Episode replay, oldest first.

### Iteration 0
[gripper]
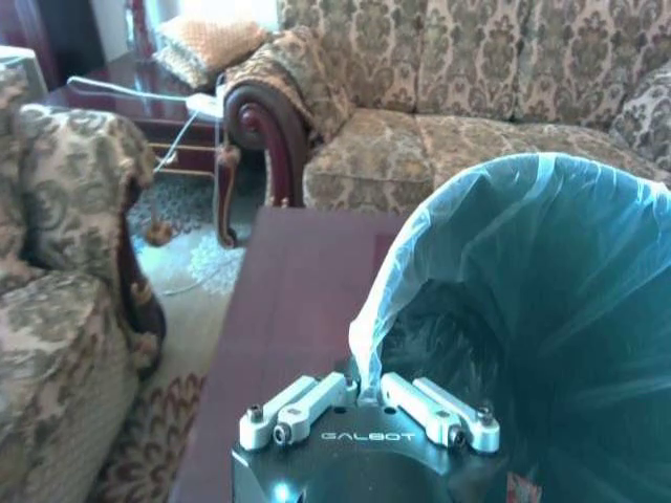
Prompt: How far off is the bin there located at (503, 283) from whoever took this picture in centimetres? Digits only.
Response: 28.9

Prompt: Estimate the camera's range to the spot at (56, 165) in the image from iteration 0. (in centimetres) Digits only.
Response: 86.9

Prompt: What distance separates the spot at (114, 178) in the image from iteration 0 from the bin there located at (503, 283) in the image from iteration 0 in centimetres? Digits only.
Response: 99.2


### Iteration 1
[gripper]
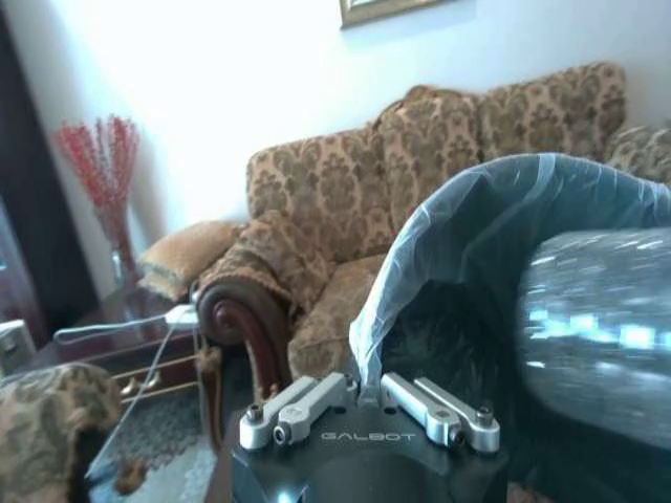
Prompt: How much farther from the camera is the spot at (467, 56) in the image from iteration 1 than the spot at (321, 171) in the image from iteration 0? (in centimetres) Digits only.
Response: 59.3

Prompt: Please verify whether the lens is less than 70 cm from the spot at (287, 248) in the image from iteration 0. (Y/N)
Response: N

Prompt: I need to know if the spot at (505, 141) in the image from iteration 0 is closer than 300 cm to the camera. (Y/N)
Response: Y

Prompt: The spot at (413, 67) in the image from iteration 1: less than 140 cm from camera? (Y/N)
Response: N

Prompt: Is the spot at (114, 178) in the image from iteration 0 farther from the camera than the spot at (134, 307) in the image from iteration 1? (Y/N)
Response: N

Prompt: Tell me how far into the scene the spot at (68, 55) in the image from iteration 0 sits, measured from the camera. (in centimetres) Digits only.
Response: 183.0

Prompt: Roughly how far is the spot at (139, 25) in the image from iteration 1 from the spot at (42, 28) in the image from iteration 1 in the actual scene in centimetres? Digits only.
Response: 53.3

